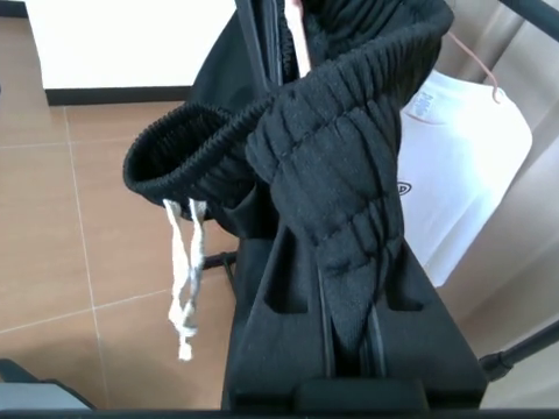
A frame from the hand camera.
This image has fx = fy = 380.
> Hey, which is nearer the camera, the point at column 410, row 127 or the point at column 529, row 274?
The point at column 410, row 127.
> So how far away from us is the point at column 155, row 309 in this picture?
1.30 m.
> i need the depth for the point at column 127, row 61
1.80 m.
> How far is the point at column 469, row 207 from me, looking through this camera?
0.66 m.
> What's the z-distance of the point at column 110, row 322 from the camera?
1.23 m.
